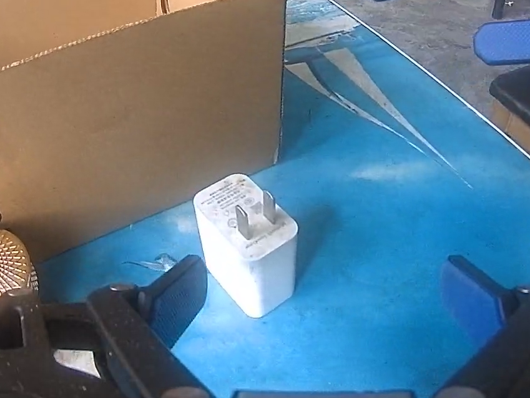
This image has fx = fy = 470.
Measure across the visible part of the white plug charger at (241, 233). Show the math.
Actual size ≈ 6.0 cm
Edge pixels: (205, 188), (291, 294)
Apparent size = √((291 − 205)² + (294 − 188)²) = 136 px
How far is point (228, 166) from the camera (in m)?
0.249
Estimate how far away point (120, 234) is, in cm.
22.5
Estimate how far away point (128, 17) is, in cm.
36.7
